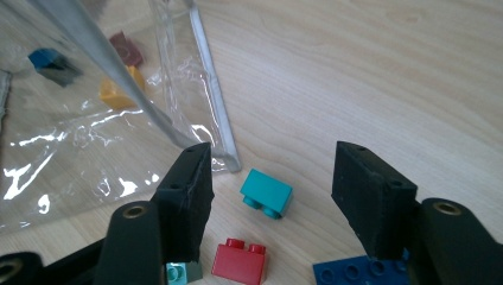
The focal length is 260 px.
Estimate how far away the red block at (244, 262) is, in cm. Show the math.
Physical span ≈ 3.1 cm
Opposite edges: (216, 255), (264, 267)
Apparent span = √((264 - 216)² + (267 - 255)²) = 49 px
Distance = focal length × physical span / apparent span = 260 × 3.1 / 49 = 16.4 cm
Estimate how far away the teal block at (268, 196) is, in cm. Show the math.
Physical span ≈ 3.4 cm
Opposite edges: (243, 184), (288, 205)
Apparent span = √((288 - 243)² + (205 - 184)²) = 50 px
Distance = focal length × physical span / apparent span = 260 × 3.4 / 50 = 17.7 cm
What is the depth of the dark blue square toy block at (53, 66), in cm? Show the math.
Physical span ≈ 2.9 cm
Opposite edges: (45, 77), (62, 56)
Apparent span = √((62 - 45)² + (77 - 56)²) = 27 px
Distance = focal length × physical span / apparent span = 260 × 2.9 / 27 = 27.9 cm
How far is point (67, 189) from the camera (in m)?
0.238
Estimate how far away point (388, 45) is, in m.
0.234
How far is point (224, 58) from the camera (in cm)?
26.2
